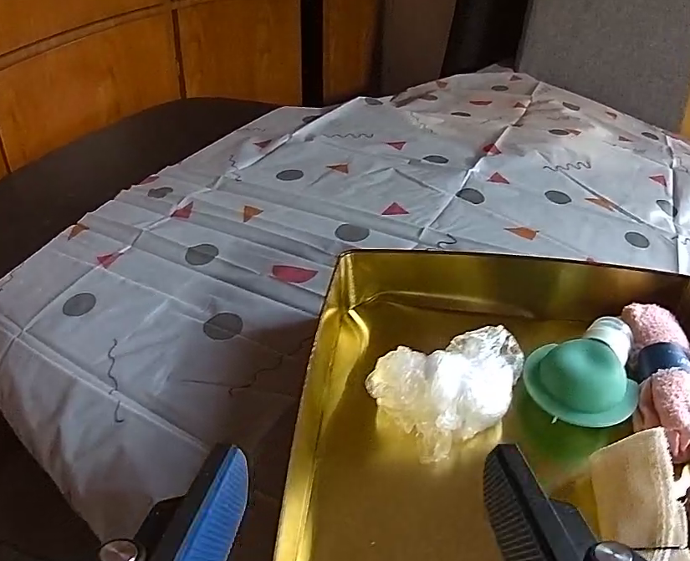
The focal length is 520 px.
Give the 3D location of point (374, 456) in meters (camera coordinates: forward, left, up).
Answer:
(0.278, -0.016, -0.099)

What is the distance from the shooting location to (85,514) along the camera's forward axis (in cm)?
26.8

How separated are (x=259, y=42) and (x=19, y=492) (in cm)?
104.9

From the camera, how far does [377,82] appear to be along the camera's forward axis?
58.79 inches

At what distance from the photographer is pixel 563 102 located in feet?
2.544

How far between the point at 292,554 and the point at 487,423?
0.420ft

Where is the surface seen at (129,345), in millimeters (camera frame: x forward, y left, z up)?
(354, 160, -46)

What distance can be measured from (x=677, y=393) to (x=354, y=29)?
50.59 inches

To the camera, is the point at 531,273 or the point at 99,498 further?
the point at 531,273

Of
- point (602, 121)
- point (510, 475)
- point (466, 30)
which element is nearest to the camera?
point (510, 475)

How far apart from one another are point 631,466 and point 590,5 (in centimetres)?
100.5

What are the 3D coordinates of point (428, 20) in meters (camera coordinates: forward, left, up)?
(1.363, -0.238, 0.769)

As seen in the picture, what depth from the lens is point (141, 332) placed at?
14.36 inches

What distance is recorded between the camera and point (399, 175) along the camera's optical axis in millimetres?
557

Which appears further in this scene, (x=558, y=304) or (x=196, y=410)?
(x=558, y=304)

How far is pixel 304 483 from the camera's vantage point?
251 mm

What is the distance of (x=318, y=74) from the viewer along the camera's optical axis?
48.79 inches

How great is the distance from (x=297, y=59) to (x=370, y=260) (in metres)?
0.991

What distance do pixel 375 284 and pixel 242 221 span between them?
17.7 centimetres

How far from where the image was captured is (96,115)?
786 millimetres

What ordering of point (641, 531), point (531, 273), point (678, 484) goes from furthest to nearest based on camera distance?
point (531, 273) → point (678, 484) → point (641, 531)

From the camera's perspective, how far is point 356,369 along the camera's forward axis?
0.332 metres

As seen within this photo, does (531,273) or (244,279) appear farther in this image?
(244,279)
